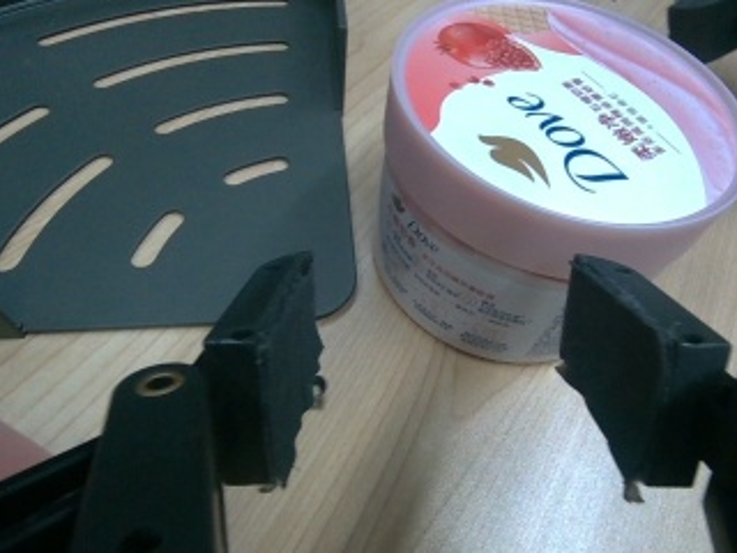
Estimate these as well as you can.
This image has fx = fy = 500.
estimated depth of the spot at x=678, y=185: 11.2 centimeters
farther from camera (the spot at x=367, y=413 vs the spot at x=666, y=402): The spot at x=367, y=413
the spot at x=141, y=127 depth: 20.6 centimeters
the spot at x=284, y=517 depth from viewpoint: 13.1 centimeters
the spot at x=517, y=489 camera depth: 13.9 centimeters
